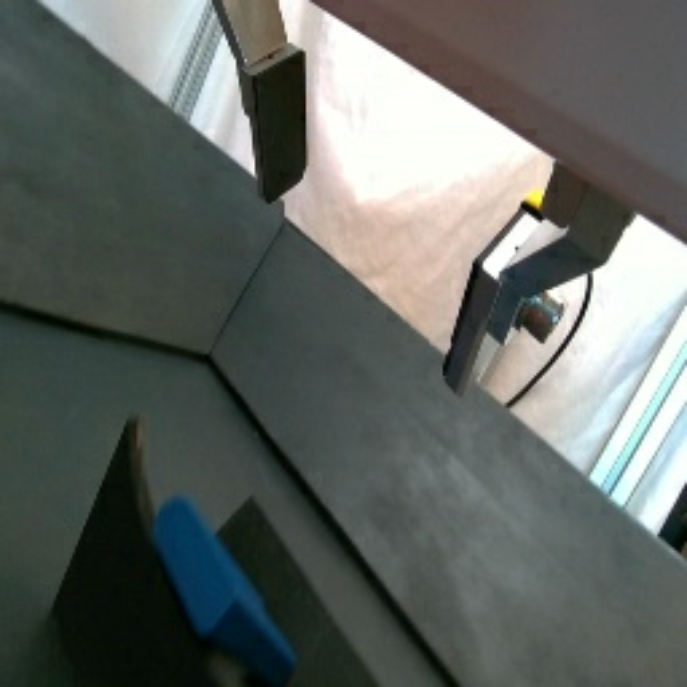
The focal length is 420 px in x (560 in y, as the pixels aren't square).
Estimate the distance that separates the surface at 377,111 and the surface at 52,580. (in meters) About 0.615 m.
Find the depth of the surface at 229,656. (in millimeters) About 143 mm.
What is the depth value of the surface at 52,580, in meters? About 0.188 m.
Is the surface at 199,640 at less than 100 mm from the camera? No.
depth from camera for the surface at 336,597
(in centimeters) About 30.8 cm.
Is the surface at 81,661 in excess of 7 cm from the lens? Yes.
